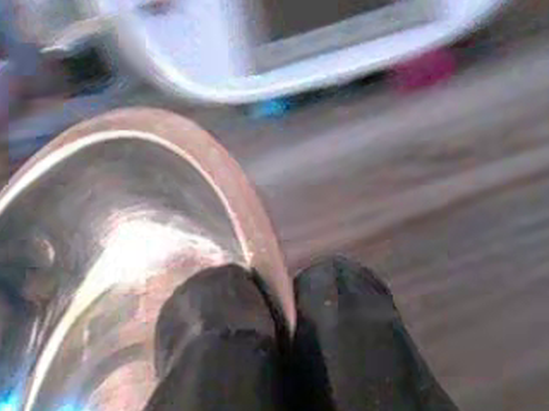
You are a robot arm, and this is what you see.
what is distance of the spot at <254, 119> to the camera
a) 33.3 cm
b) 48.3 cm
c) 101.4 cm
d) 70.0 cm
b
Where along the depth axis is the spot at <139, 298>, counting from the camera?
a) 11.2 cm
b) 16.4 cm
b
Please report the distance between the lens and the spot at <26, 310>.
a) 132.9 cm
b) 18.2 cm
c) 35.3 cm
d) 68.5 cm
b
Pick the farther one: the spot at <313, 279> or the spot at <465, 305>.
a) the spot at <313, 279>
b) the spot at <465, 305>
b
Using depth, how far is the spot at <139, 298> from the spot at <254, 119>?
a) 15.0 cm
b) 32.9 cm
b
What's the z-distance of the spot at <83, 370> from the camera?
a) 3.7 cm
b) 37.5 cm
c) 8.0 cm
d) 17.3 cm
d
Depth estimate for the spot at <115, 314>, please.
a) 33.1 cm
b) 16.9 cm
b
